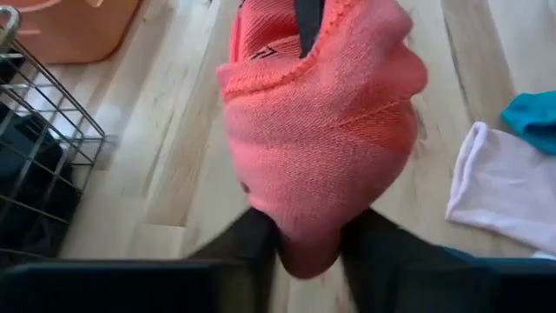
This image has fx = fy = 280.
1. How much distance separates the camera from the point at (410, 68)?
7.0 cm.
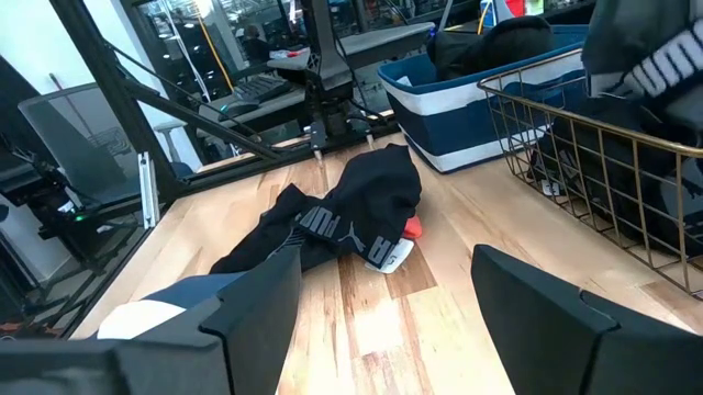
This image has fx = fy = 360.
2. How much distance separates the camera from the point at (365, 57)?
109.6 cm.
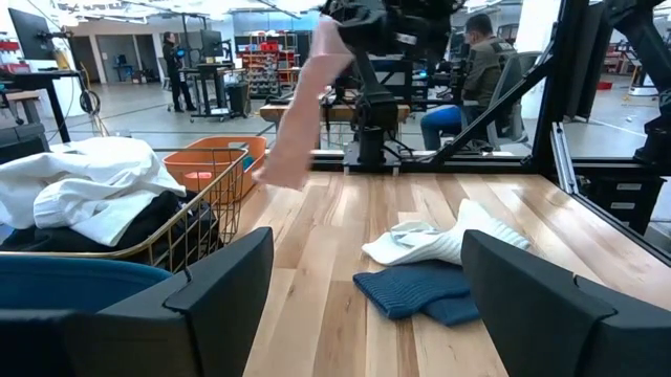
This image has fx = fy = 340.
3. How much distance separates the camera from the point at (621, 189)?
73.8 cm.
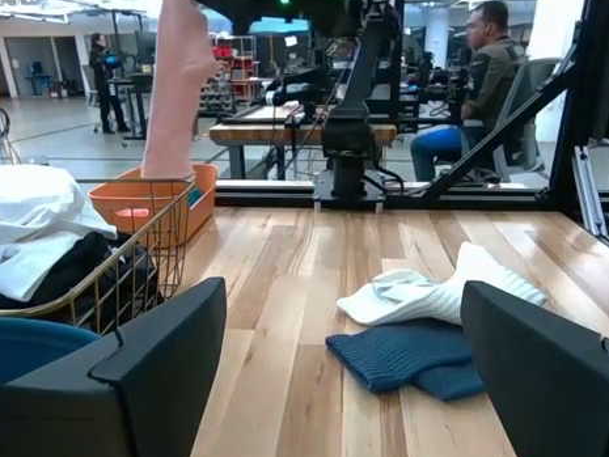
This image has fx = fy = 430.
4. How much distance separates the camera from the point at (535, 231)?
64.3 cm.
